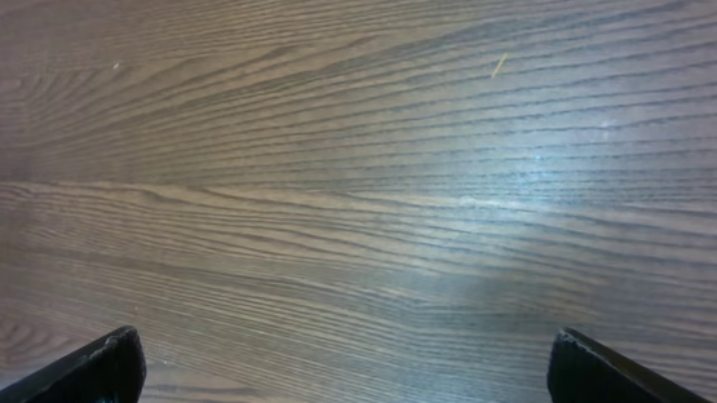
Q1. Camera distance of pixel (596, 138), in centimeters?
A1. Estimated at 25.9 cm.

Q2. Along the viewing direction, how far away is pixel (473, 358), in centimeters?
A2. 27.9 cm, roughly.

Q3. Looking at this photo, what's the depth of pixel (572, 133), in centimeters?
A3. The depth is 26.3 cm.

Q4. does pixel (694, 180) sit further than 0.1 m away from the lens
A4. yes

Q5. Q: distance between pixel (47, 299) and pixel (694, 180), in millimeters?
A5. Best guess: 576 mm.

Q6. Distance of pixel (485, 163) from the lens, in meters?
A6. Estimated at 0.282 m.

